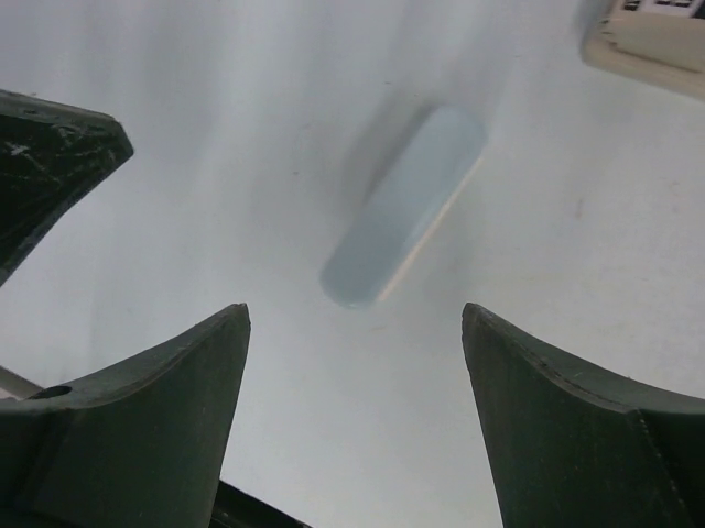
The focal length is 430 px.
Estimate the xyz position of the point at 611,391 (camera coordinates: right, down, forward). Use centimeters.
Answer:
(4.5, 2.3, 7.3)

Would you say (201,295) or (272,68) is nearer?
(272,68)

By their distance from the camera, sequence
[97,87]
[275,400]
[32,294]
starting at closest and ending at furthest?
[275,400] < [97,87] < [32,294]

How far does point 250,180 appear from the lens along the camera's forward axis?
26.7cm

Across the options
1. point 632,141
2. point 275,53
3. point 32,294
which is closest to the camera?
point 632,141

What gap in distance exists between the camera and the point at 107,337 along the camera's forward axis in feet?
1.044

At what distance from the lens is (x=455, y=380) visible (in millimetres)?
237

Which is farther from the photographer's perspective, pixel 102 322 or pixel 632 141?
pixel 102 322

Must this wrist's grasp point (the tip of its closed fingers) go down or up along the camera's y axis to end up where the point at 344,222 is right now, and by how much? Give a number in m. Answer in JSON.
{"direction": "up", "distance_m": 0.039}

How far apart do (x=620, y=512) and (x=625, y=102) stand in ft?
0.646

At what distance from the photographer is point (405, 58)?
0.230m

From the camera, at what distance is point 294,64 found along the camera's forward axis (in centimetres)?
25.1

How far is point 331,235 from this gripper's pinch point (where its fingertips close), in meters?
0.109

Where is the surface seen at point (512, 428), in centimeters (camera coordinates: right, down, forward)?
(3.8, 4.0, 10.0)

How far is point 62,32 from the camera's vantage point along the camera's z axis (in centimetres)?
30.5

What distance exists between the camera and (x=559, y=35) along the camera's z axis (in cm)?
20.6

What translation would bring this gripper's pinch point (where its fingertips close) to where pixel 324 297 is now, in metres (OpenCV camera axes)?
(-0.015, 0.005, 0.109)

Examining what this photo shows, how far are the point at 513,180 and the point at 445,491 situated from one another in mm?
178

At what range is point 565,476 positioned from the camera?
0.246ft

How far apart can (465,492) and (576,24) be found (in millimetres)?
251

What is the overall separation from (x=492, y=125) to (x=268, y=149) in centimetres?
13.0

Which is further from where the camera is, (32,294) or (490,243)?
(32,294)

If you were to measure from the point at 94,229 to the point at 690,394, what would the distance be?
14.86 inches

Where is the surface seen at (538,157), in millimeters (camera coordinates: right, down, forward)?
(93, -51, 213)

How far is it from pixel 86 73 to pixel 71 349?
0.206m

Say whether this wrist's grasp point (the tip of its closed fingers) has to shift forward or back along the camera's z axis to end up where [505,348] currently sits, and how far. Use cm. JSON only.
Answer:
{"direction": "back", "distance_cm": 4.5}

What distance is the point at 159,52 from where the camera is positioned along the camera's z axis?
0.920ft
